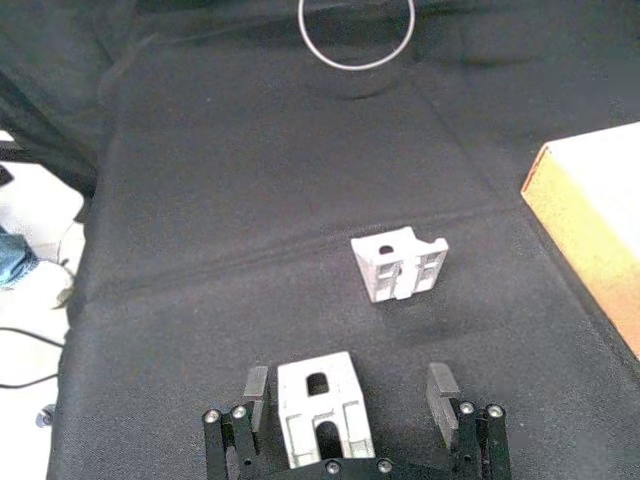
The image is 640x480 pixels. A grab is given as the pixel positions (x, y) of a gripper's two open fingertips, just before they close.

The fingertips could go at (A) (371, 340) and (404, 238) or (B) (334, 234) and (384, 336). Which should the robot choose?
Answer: A

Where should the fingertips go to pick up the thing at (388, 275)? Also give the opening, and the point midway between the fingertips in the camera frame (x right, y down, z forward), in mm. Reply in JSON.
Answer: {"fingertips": [[366, 223], [421, 322]], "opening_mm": 65, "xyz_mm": [38, 15, 208]}

